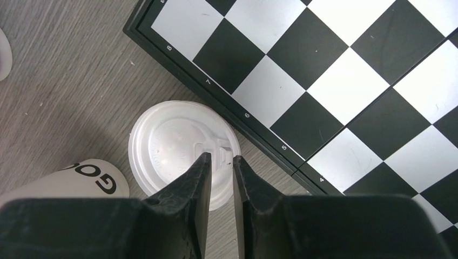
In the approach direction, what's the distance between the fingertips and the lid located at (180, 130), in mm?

Close to 33 mm.

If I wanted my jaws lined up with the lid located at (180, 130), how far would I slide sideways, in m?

Close to 0.031 m to the left.

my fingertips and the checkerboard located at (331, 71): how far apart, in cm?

8.9 cm from the fingertips.

